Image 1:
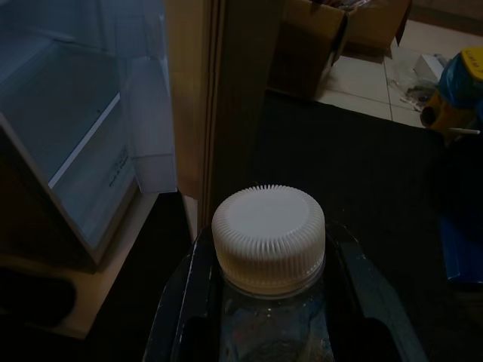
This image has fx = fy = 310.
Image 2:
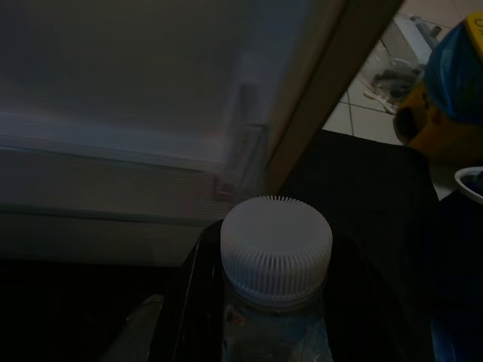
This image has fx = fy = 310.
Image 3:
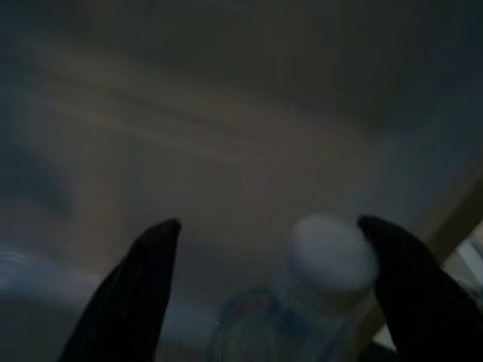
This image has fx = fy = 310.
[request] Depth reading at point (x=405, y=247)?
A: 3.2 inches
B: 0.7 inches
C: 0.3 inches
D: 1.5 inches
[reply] A
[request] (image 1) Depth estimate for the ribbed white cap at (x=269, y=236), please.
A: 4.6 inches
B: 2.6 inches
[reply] B
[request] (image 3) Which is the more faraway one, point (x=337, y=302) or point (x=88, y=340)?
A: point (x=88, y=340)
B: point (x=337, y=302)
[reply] B
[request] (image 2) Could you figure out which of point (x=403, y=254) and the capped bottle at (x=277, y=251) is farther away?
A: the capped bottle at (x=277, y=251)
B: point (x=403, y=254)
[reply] B
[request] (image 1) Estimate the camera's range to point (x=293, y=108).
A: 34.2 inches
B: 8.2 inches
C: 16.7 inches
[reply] A
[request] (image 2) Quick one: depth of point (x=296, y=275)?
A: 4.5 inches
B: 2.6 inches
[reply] B
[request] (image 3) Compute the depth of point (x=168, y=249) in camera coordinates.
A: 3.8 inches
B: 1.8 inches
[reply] A
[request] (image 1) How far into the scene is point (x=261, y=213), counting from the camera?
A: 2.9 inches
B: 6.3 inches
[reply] A
